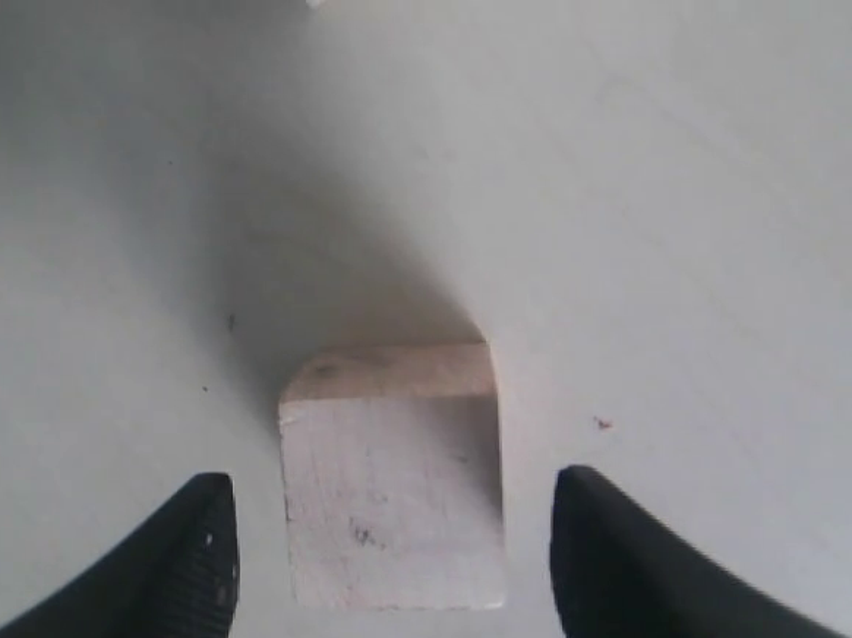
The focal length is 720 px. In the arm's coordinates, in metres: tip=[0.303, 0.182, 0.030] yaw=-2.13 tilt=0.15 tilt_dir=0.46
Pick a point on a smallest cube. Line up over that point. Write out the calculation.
Smallest cube: pixel (397, 492)
Going straight down, the gripper lands at: (399, 503)
Gap right in the image ≈ 0.000 m
Gap up in the image ≈ 0.002 m
Image right, in the arm's axes = (cos(yaw), sin(yaw)) = (cos(-2.13), sin(-2.13)) = (-0.531, -0.848)
Image up, in the arm's axes = (-sin(yaw), cos(yaw)) = (0.848, -0.531)
Move = gap right × image right + gap up × image up = 0.000 × (-0.531, -0.848) + 0.002 × (0.848, -0.531) = (0.002, -0.001) m
Goal = tip + move = (0.303, 0.182) + (0.002, -0.001) = (0.305, 0.181) m
Length of the move = √(0.002² + (-0.001)²) = 0.002 m
Lined up before moving (within 0.02 m)? 0.002 < 0.02, so yes
